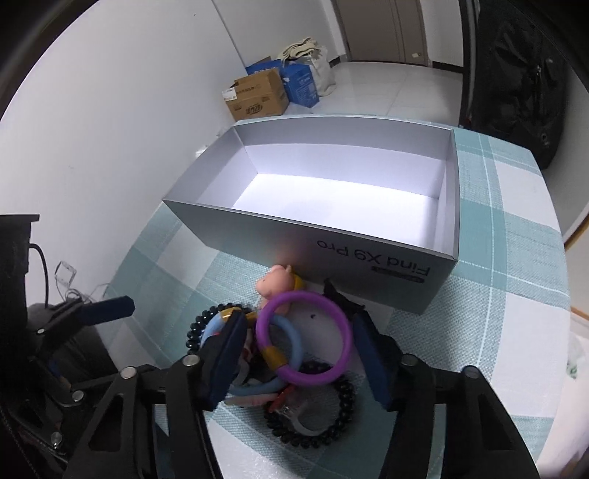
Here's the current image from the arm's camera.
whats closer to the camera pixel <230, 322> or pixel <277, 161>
Pixel <230, 322>.
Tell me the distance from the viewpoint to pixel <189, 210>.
0.13 m.
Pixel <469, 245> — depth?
0.12 m.
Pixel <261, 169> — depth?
0.21 m.
